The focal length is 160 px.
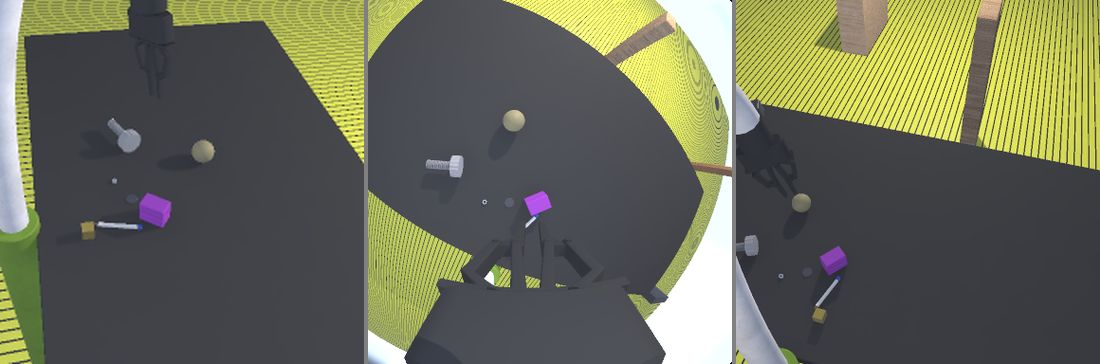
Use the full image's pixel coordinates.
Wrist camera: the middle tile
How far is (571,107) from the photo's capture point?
0.393 m

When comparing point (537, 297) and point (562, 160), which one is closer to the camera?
point (537, 297)

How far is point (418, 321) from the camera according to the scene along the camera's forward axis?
108.3 centimetres

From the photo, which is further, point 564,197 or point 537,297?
point 564,197

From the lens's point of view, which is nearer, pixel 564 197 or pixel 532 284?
pixel 564 197

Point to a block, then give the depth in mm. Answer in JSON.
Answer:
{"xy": [537, 203], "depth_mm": 363}

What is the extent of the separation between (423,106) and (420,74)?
0.100m

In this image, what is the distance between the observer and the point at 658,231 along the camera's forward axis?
1.931 feet

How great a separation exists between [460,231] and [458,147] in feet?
0.696

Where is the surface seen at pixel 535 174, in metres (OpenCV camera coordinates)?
(-0.035, -0.017, 0.395)

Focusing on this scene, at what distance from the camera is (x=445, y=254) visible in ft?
3.640

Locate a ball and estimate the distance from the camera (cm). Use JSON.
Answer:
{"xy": [513, 121], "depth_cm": 31.5}

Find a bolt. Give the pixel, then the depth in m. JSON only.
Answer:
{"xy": [445, 165], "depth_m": 0.302}

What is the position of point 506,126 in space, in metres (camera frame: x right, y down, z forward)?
(-0.090, -0.118, 0.325)

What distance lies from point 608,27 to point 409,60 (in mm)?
1983

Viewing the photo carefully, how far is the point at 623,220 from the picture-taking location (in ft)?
1.657

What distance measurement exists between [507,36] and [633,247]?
2.691 feet

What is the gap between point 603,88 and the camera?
41.1cm

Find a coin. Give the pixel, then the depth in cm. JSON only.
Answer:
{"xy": [509, 202], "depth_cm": 38.6}

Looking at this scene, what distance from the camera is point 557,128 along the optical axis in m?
0.392

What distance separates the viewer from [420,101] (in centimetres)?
28.0
